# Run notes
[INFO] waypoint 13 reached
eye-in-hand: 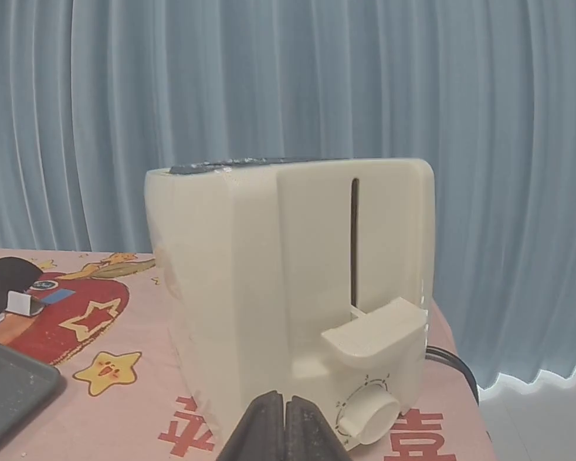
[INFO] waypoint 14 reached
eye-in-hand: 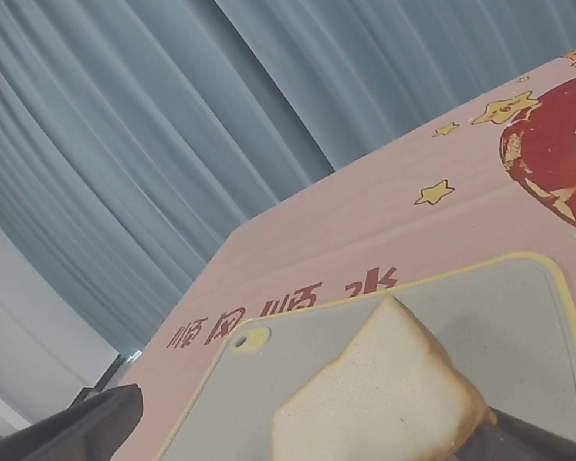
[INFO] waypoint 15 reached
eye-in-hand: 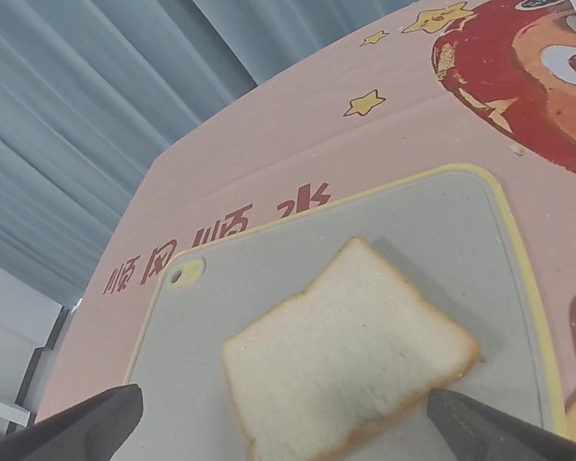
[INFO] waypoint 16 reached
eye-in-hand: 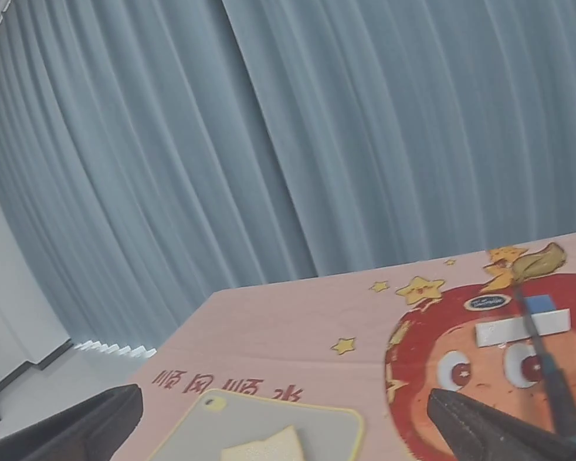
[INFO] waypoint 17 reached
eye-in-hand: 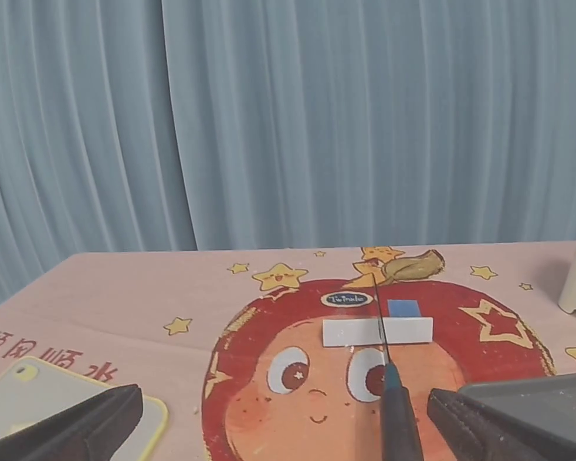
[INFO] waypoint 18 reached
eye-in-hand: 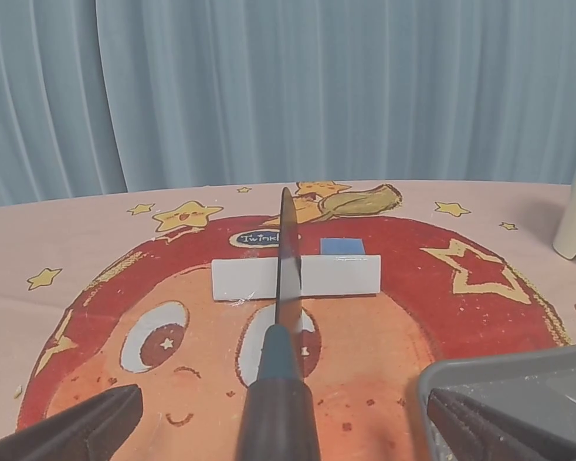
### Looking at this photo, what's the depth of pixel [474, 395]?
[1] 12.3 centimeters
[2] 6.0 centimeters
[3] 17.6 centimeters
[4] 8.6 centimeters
1

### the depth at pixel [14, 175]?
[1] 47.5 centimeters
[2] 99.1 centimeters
2

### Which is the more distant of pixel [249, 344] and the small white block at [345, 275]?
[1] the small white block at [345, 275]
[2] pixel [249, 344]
1

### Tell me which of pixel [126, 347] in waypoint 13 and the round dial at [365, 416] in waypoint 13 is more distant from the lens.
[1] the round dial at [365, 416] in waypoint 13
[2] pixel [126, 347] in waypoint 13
2

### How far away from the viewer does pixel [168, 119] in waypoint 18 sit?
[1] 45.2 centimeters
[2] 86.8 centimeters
2

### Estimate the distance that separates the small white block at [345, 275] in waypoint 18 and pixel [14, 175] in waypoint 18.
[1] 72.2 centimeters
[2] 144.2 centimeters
2

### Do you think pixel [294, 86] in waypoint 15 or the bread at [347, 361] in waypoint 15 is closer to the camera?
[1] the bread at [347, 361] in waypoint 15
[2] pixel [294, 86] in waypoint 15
1

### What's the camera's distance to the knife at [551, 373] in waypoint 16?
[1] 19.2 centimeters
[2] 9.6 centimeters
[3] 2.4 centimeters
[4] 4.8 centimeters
1

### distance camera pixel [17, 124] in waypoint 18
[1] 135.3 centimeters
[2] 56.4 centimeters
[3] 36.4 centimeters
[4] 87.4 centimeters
4

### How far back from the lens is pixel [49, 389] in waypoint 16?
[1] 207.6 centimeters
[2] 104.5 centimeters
1

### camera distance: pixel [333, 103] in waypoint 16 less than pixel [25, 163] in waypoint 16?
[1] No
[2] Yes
2

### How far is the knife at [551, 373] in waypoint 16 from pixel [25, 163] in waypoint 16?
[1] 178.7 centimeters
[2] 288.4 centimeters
2

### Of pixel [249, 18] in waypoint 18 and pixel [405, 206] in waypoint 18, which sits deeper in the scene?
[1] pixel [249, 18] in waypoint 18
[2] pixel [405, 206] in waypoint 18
1

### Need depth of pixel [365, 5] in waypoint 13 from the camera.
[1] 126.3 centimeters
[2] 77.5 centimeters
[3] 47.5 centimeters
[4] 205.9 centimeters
2

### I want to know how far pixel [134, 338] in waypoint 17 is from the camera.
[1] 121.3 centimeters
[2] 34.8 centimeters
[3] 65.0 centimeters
2

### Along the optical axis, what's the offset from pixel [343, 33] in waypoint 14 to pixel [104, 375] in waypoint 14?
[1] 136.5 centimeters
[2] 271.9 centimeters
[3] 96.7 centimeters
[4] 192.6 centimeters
4

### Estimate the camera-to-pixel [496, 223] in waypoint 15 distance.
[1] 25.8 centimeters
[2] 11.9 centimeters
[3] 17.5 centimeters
2

